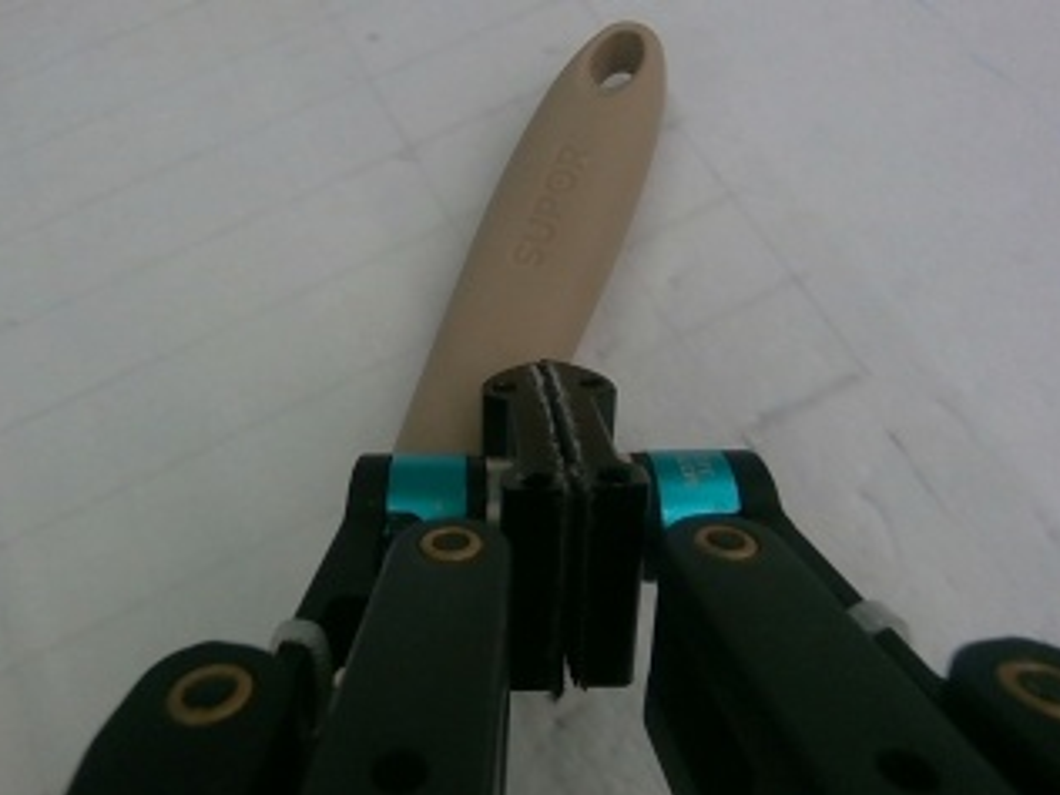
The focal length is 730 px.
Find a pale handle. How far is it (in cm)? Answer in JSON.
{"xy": [558, 216], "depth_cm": 9.8}
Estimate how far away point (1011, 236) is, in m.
0.126
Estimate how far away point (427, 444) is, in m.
0.100
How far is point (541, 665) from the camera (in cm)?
7.6
